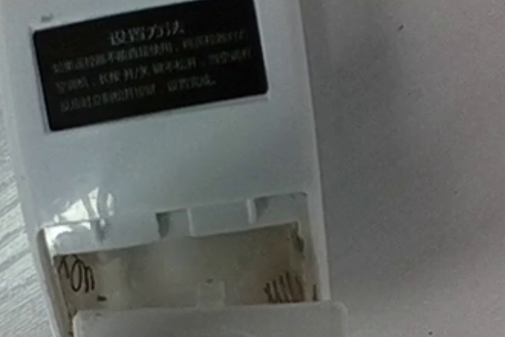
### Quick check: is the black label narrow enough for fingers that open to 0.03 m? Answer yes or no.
Yes.

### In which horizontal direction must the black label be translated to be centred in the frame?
Right.

